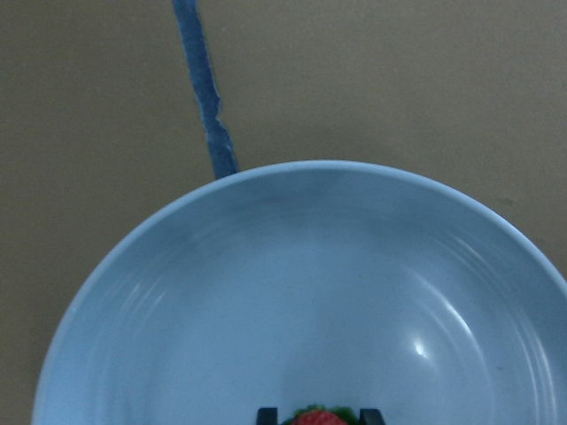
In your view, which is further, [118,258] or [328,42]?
[328,42]

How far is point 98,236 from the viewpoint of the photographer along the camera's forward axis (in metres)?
0.163

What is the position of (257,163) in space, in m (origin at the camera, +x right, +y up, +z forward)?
(-0.011, 0.019, 0.162)

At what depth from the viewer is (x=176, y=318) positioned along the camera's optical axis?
156 millimetres

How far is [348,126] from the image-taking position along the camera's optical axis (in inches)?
6.36

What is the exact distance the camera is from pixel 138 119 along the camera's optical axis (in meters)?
0.163

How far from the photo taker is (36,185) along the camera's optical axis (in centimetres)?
16.3

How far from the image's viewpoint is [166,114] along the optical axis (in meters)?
0.163

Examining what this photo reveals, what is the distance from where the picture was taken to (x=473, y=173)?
16.0 centimetres

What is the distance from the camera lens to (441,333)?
15.6cm

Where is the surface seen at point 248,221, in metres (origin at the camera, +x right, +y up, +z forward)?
(-0.013, -0.004, 0.149)

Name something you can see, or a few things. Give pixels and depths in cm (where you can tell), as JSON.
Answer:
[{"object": "strawberry", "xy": [317, 418]}, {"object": "plate", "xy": [177, 292], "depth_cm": 15.5}]

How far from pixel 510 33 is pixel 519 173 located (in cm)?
5.6

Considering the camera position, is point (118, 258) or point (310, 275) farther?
point (310, 275)

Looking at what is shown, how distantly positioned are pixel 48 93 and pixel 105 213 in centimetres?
5.3

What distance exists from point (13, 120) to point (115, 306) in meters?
0.087

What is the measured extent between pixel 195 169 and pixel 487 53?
0.407 ft
